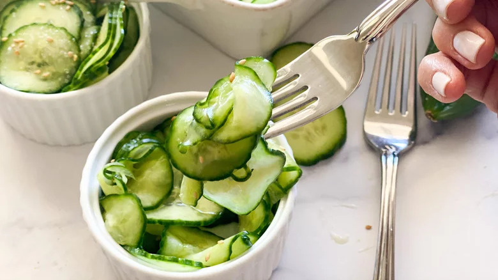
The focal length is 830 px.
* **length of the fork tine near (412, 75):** 4 centimetres
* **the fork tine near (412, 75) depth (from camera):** 40 centimetres
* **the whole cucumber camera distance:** 39 centimetres
